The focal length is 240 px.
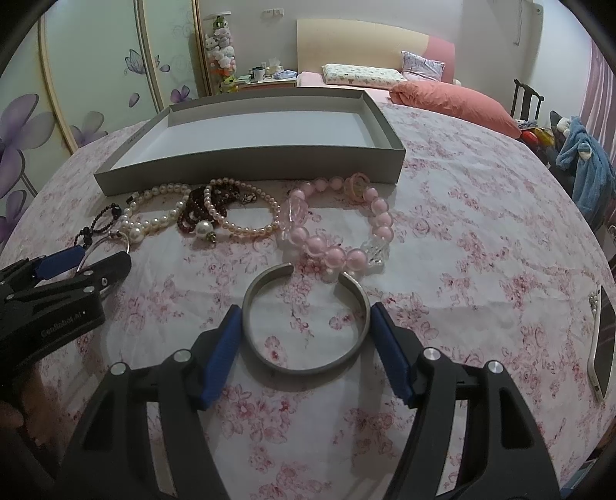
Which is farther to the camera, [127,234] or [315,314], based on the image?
[127,234]

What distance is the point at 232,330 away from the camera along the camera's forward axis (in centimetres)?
9.8

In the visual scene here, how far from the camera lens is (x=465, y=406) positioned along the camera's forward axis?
0.279 ft

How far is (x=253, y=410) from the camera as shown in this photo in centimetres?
9.3

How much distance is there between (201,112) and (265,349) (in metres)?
0.371

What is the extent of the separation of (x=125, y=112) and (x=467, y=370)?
157.8cm

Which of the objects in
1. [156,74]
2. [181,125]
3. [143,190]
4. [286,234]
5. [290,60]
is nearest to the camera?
[286,234]

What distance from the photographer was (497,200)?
0.189m

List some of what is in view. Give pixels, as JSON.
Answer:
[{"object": "pink bead bracelet", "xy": [339, 231]}, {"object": "grey open cuff bracelet", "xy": [306, 319]}, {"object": "phone", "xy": [601, 346]}, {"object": "small-pearl strand", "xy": [246, 215]}]

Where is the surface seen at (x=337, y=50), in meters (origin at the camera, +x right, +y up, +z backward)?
(0.265, 1.723, -1.470)

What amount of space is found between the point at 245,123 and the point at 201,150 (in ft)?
0.265

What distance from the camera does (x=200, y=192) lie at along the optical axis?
18.1 cm

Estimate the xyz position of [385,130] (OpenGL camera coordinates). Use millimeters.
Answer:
(82, 125, -214)

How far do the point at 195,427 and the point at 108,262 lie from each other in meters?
0.133

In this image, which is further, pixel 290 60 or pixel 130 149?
pixel 290 60

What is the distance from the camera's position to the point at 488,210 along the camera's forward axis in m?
0.178

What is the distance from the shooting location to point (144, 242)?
15.8cm

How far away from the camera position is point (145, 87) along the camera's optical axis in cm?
95.0
